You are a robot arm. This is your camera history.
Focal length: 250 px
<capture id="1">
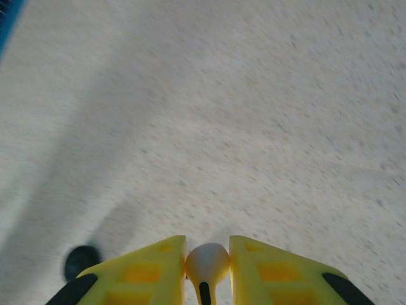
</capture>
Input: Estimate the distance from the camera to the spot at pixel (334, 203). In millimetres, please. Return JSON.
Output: {"estimate_mm": 222}
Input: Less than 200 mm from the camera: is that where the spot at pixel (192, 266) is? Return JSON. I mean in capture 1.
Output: {"estimate": true}
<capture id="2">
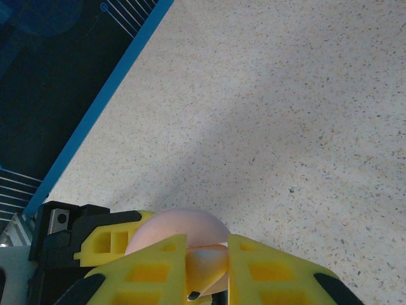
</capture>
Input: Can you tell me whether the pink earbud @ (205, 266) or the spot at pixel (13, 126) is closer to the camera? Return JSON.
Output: {"estimate": "pink earbud @ (205, 266)"}
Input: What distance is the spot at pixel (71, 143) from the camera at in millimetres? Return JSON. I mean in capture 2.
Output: {"estimate_mm": 612}
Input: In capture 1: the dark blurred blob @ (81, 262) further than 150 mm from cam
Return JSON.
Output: {"estimate": true}
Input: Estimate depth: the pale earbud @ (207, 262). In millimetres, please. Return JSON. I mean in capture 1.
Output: {"estimate_mm": 82}
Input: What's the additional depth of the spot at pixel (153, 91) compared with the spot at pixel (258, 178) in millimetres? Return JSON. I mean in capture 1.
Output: {"estimate_mm": 84}
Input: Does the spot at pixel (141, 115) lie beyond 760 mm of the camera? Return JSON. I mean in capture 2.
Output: {"estimate": false}
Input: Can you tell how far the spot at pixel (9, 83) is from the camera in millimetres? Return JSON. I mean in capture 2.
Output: {"estimate_mm": 499}
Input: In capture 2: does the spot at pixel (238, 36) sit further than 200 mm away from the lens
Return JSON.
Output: {"estimate": true}
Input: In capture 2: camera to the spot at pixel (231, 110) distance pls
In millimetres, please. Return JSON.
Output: {"estimate_mm": 381}
